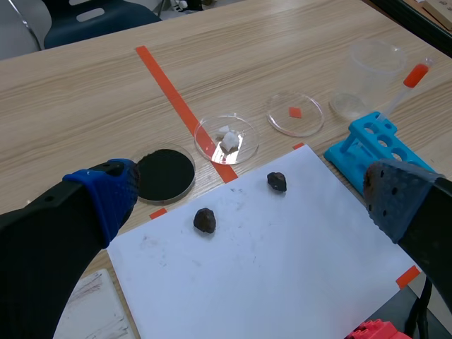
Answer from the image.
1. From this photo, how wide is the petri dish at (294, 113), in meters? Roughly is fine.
~0.09 m
